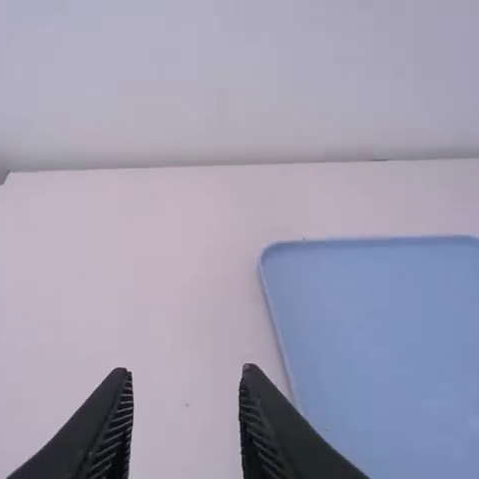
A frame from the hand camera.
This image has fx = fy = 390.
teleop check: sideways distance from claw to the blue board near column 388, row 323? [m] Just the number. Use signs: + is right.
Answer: 0.189
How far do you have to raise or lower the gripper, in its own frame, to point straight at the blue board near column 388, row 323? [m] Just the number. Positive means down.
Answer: 0.151
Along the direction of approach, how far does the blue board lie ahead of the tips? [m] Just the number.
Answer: 0.222
